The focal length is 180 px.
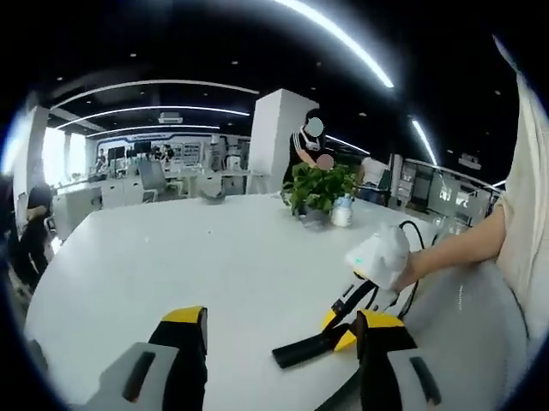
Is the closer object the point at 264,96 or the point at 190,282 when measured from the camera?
the point at 190,282

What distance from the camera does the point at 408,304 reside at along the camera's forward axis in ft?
1.081

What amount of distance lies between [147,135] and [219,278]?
599.4cm

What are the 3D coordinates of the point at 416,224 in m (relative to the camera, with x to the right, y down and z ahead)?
(0.961, 0.021, 1.058)

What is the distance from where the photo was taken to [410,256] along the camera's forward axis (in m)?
0.207

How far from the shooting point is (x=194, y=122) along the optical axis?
4.514 metres

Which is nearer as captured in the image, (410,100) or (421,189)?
(410,100)

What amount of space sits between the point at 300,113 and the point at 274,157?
103.8 centimetres

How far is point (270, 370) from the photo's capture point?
193mm

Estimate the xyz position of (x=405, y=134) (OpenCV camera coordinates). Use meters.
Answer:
(2.840, -2.060, 3.160)

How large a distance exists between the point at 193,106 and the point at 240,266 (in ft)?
16.681

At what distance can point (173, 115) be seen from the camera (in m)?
4.064

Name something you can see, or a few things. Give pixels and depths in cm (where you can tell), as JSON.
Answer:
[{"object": "potted plant", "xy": [319, 185], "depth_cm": 78.7}, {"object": "small white bottle", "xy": [343, 212], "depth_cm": 80.0}, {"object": "black cable", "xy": [417, 229]}]

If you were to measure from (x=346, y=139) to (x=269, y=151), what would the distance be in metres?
2.185

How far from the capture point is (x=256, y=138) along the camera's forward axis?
3457 millimetres

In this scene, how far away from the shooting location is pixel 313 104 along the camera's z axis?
9.960 ft

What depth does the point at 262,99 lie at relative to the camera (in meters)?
3.160

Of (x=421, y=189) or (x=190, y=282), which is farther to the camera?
(x=421, y=189)
